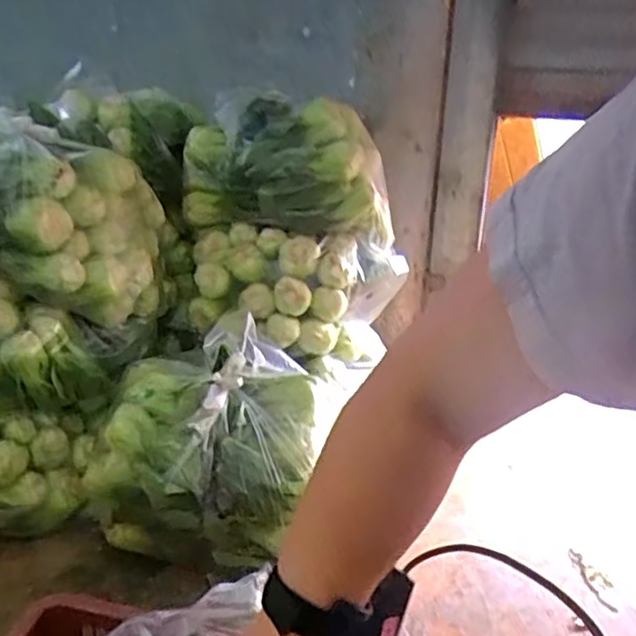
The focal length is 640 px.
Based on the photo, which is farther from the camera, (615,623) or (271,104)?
(271,104)

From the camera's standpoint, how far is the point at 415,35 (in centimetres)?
113.3

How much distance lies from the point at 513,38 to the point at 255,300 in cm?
64.7

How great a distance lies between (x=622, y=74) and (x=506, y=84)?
0.20 m

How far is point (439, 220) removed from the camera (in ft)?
4.34

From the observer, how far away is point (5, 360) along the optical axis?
832mm

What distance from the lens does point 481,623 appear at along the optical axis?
804 mm

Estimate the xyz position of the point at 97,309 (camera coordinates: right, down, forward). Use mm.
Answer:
(-315, -12, 914)

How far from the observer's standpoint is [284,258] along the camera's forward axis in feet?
3.48

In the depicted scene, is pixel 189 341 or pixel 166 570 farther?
pixel 189 341

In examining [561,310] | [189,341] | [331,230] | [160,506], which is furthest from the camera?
[189,341]

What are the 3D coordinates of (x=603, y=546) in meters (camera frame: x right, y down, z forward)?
(0.406, 0.325, 0.911)

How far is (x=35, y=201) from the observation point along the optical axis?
2.655 ft

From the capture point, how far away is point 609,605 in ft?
2.76

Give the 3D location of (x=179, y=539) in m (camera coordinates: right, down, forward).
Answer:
(-0.172, 0.276, 0.799)

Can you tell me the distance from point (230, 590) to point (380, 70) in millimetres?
968

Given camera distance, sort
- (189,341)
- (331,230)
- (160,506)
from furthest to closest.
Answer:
(189,341) → (331,230) → (160,506)

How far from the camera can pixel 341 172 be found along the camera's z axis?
1031 mm

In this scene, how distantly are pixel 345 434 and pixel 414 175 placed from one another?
3.192 feet

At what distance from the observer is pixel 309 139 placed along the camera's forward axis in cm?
99.2

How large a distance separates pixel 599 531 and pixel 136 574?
65.7 centimetres

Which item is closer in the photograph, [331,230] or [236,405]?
[236,405]

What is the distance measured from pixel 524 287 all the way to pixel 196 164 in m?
0.86
